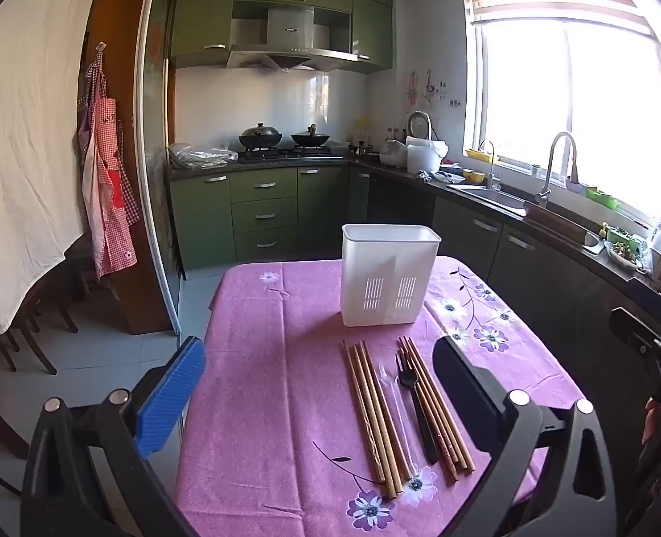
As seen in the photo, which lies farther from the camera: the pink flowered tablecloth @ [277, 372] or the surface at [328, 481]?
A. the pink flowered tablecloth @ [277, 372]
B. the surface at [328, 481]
A
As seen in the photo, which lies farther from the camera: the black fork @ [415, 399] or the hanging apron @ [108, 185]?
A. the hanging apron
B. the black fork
A
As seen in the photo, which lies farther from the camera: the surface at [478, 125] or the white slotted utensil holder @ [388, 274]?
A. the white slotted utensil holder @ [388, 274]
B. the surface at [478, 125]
B
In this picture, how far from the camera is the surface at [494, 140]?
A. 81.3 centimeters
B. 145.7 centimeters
B
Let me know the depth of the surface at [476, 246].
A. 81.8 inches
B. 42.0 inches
B
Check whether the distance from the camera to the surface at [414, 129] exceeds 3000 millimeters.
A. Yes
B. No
B
